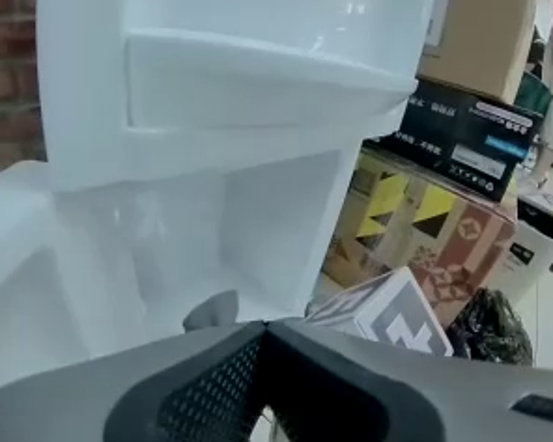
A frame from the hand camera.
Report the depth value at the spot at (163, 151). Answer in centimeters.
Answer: 9.9
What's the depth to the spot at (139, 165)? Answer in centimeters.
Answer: 9.6
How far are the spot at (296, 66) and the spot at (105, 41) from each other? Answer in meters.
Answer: 0.065
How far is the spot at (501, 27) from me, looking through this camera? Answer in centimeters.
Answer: 25.9
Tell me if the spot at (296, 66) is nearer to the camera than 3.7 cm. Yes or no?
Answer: No.
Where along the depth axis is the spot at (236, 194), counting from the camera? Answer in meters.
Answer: 0.417
